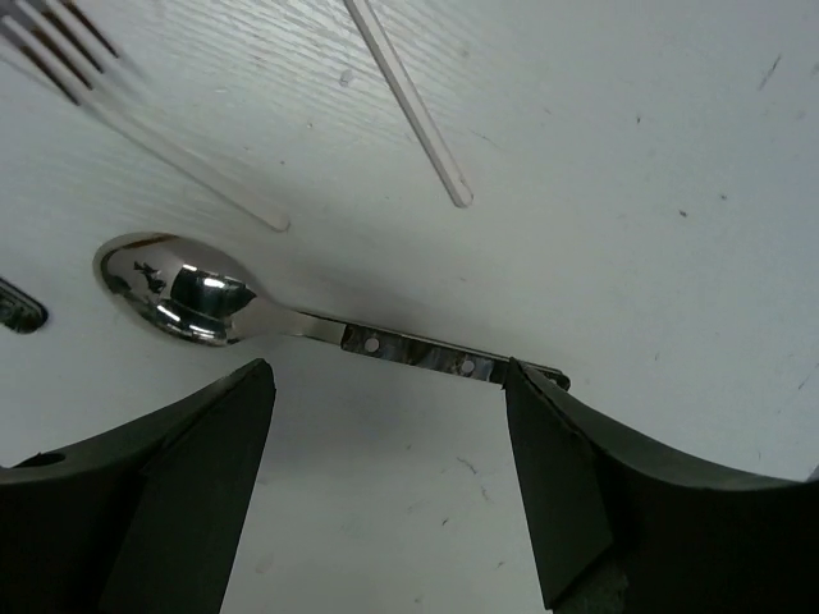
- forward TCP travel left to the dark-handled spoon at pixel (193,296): 2in
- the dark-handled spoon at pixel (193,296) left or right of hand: Left
